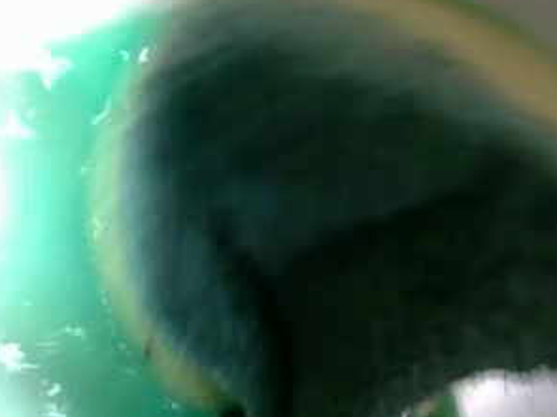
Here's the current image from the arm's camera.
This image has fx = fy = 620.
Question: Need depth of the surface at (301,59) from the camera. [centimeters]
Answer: The surface at (301,59) sits about 9.2 cm away.

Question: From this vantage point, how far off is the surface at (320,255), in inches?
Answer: Approximately 4.0 in.

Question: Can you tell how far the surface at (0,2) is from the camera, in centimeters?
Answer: It's 6.3 cm away.

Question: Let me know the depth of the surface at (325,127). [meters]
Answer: Depth: 0.096 m.

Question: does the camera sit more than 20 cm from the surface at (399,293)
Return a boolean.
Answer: false

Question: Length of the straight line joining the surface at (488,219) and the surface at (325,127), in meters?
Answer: Around 0.035 m, point to point.

